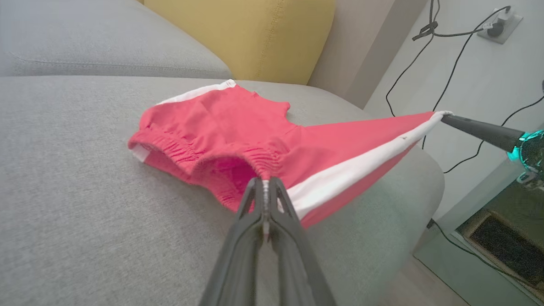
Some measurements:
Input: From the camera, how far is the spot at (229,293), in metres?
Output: 0.053 metres
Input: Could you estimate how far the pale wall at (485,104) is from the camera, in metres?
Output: 0.784 metres
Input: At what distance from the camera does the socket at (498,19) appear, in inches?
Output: 27.7 inches
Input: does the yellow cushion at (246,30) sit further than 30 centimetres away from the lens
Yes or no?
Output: Yes
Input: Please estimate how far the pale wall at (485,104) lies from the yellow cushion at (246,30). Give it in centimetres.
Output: 86.0 centimetres
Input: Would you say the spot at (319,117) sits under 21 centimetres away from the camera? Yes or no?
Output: No
